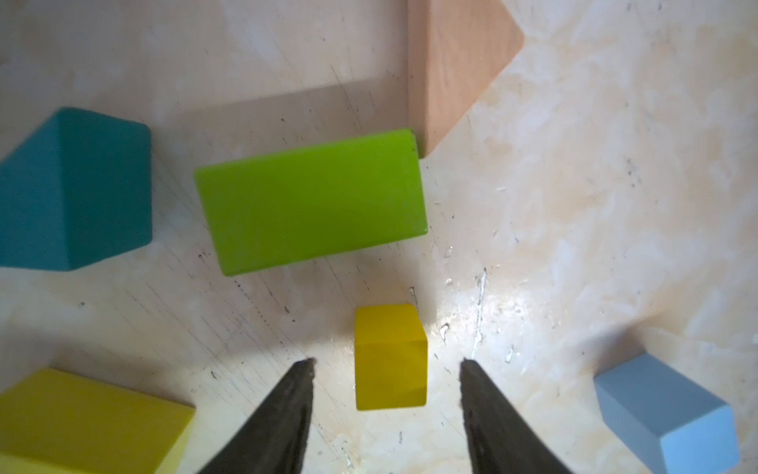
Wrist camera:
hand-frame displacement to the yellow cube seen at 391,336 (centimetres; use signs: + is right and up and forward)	0.3, 1.3, 0.5
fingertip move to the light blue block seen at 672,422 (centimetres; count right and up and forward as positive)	11.6, -2.4, -0.2
